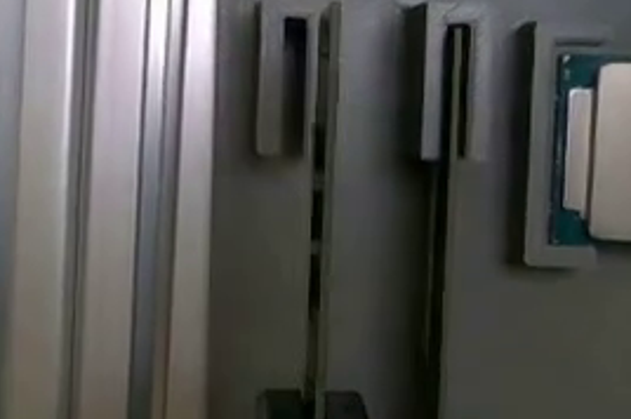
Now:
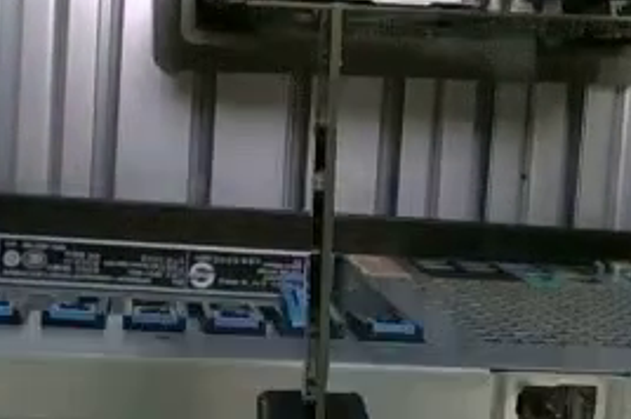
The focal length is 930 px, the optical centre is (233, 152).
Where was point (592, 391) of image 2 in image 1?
out of view
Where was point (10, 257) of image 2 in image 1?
out of view
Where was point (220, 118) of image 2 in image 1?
out of view
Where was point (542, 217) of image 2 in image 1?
out of view
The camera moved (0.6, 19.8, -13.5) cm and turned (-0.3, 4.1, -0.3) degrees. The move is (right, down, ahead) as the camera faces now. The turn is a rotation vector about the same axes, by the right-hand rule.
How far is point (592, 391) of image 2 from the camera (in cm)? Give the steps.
In image 1: out of view, so can't triangulate
Estimated depth ≈ 22.6 cm
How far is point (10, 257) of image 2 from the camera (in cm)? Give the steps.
In image 1: out of view, so can't triangulate
Estimated depth ≈ 35.7 cm
